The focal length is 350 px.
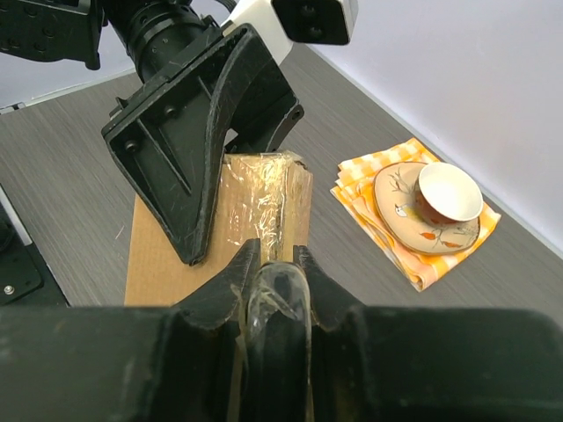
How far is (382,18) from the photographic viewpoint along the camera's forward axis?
71.2cm

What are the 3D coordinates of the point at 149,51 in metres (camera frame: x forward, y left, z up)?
(0.212, 0.083, 0.099)

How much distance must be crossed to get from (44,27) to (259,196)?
0.566 feet

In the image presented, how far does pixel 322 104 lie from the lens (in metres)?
0.745

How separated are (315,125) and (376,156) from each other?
140 millimetres

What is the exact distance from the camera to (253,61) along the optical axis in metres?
0.177

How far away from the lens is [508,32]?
56.0 cm

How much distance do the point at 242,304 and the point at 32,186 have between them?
1.918 ft

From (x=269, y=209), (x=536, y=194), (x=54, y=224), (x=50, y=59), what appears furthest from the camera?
(x=536, y=194)

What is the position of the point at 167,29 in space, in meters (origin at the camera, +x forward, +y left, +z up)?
(0.210, 0.071, 0.112)

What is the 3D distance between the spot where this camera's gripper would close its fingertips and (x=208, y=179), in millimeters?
56

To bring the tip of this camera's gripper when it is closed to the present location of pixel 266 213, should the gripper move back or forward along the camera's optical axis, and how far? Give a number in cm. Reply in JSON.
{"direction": "forward", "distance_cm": 2.8}

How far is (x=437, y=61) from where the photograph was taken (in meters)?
0.669

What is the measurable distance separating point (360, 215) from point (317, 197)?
81mm

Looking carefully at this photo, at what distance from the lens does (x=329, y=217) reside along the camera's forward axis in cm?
59.2

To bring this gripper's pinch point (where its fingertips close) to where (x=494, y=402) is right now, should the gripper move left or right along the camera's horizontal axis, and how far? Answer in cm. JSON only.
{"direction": "right", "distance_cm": 2.1}

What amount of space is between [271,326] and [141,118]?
143 mm

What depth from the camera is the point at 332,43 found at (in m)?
0.215

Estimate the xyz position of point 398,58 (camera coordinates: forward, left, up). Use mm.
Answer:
(729, -246, 325)

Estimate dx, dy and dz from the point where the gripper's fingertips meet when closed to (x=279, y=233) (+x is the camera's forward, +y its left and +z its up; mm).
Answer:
(26, -1, 6)

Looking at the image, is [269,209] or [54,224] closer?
[269,209]

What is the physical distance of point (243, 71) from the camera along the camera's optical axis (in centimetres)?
17.5

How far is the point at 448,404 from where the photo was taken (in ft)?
0.094

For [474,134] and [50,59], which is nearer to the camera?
[50,59]

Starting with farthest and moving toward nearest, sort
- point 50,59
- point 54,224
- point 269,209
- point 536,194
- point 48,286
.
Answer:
point 536,194, point 54,224, point 48,286, point 50,59, point 269,209

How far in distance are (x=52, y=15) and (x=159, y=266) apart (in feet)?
0.537

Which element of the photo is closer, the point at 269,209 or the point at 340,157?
the point at 269,209
